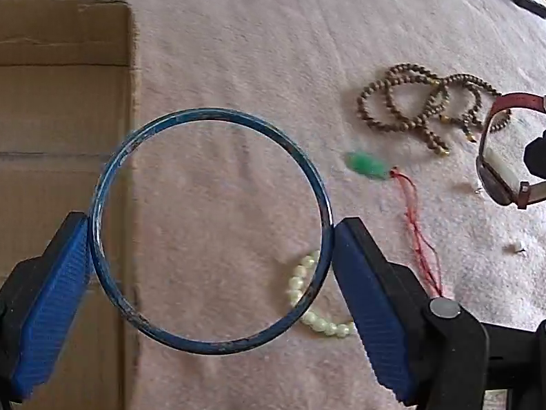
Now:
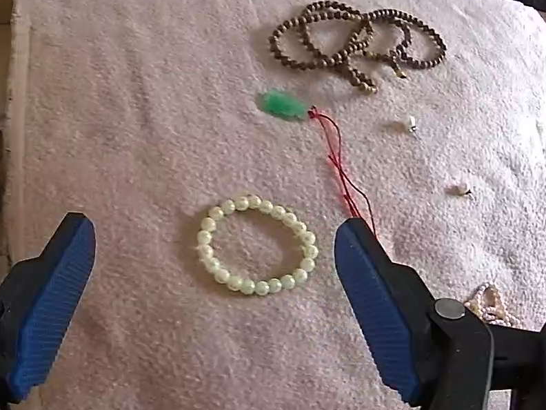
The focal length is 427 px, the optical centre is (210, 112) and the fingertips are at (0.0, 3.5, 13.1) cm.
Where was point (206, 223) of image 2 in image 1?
[297, 270]
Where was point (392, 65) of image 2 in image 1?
[464, 129]
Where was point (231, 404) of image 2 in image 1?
out of view
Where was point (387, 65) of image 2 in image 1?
[459, 128]
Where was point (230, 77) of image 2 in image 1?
[322, 135]
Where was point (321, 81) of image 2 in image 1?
[401, 143]
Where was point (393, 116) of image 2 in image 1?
[462, 177]
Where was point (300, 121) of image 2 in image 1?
[382, 179]
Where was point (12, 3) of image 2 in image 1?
[128, 53]
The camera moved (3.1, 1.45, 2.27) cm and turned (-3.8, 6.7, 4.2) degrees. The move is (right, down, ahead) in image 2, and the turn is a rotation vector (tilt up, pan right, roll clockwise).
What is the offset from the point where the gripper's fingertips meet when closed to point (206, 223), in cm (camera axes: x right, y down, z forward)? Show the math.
Same point in image 1: (297, 270)
Lens distortion: too large to triangulate
Depth by eye ≈ 22.0 cm
Right of the camera ≈ -0.2 cm
Down from the camera ≈ 5.9 cm
From the fingertips = (right, down, depth) − fingertips = (-0.2, 5.9, 22.0) − (0.0, 3.5, 13.1) = (-0.2, 2.4, 8.9) cm
Is that point where the fingertips would close? no
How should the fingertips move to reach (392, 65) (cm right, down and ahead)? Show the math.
Same point in image 1: (464, 129)
Lens distortion: too large to triangulate
Depth by eye ≈ 30.2 cm
Right of the camera ≈ 13.8 cm
Down from the camera ≈ -3.5 cm
From the fingertips = (right, down, depth) − fingertips = (13.8, -3.5, 30.2) − (0.0, 3.5, 13.1) = (13.8, -7.0, 17.1) cm
Is that point where the fingertips would close? no
